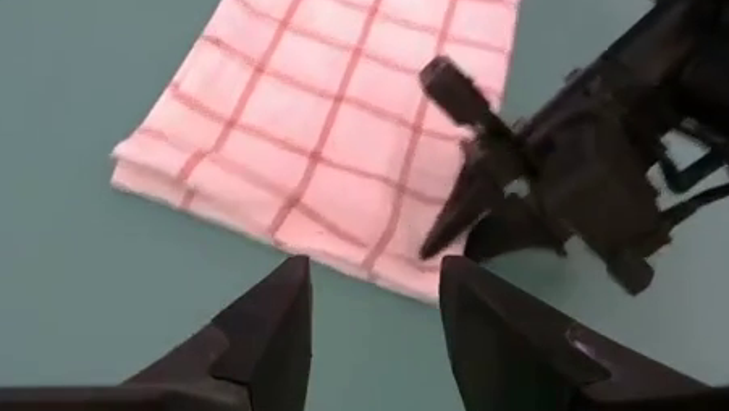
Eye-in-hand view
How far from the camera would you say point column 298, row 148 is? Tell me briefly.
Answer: 37.7 centimetres.
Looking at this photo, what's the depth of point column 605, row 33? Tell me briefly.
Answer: 53.9 centimetres from the camera.
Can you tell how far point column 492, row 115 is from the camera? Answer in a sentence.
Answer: I'd estimate 28.2 centimetres.
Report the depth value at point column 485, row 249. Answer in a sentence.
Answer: It's 32.7 centimetres away.
